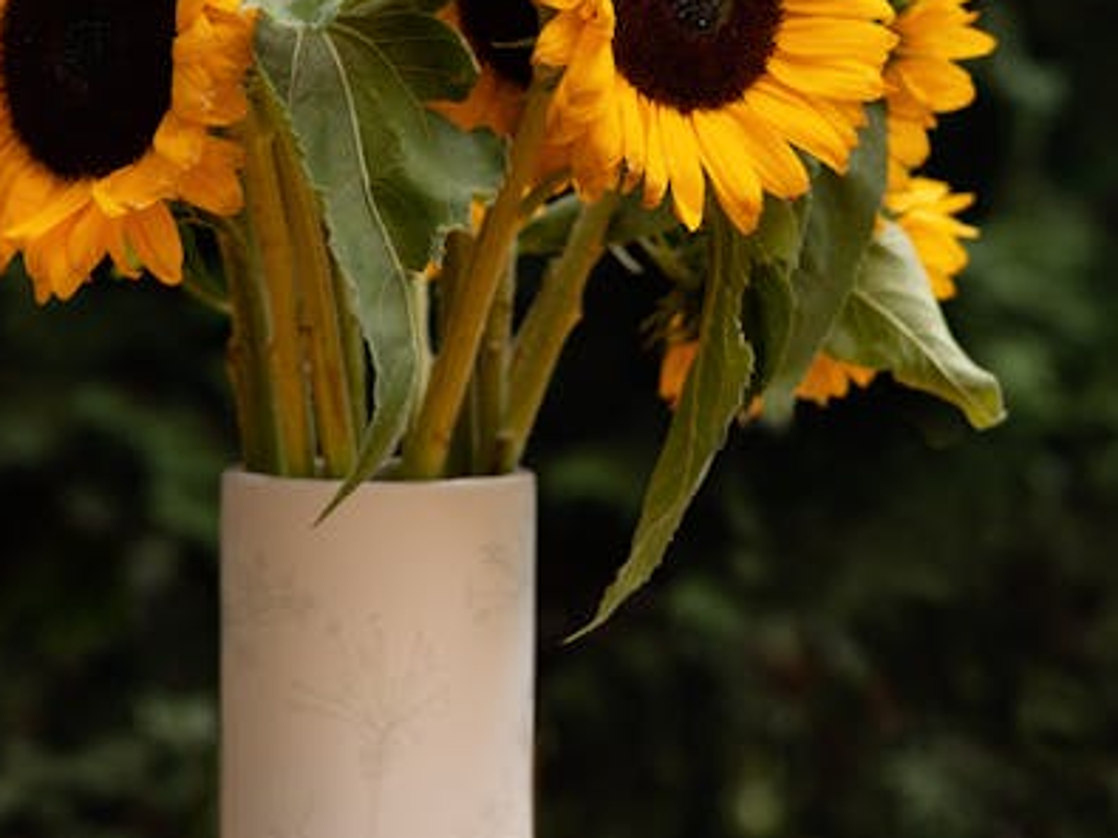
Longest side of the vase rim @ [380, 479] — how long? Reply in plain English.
Along its longest axis, the vase rim @ [380, 479] measures 98 mm.
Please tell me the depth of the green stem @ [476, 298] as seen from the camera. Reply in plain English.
The range from the camera to the green stem @ [476, 298] is 1175 mm.
